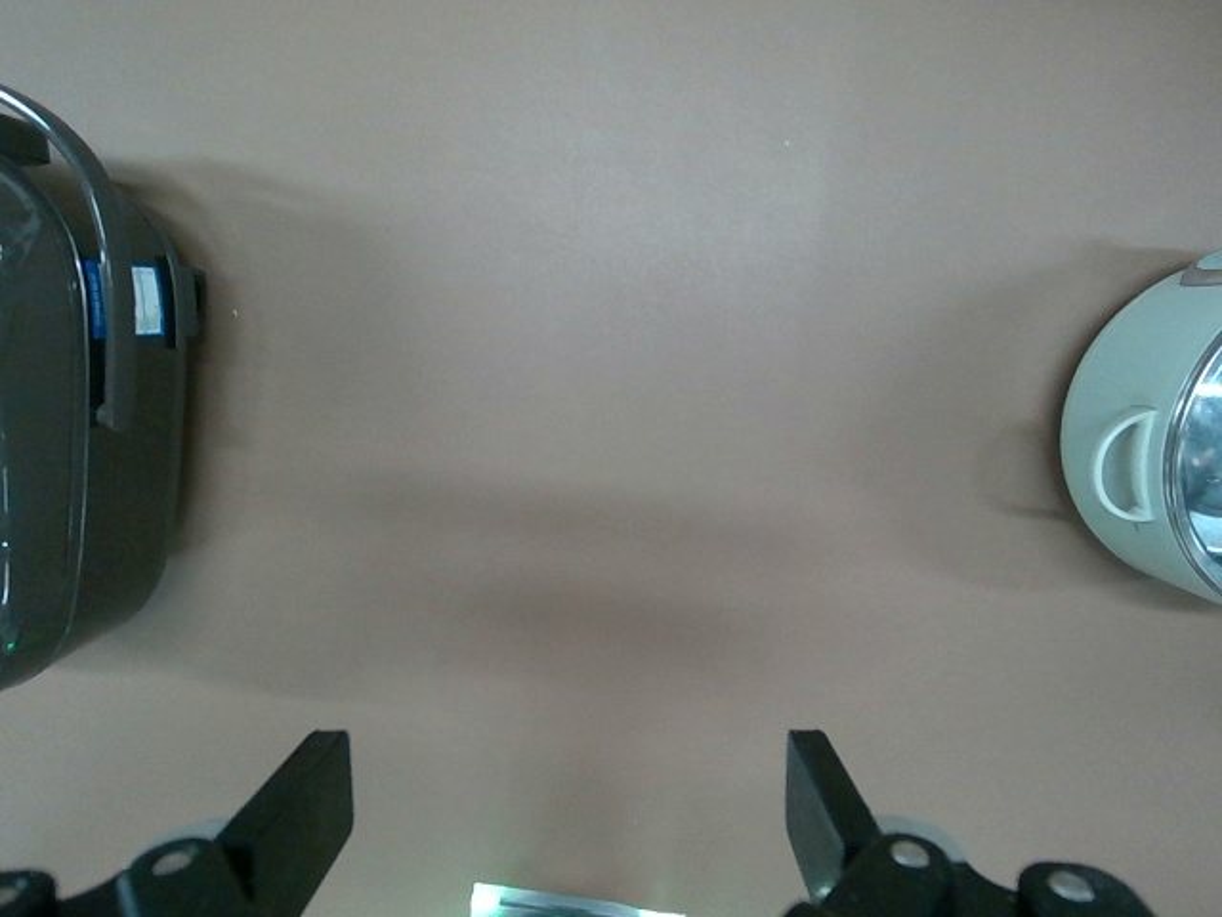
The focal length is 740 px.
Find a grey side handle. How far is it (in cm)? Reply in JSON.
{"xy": [117, 411], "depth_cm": 45.2}
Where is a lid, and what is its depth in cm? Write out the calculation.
Location: (44, 373)
Endpoints: (44, 197), (44, 665)
Size in the image = 665 - 197 = 468 px
Actual size: about 29.0 cm
Distance = focal length * actual size / size in the image = 740 * 29.0 / 468 = 45.9 cm
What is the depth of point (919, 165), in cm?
54.6
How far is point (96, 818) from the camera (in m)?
0.66
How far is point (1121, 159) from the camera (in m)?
0.54
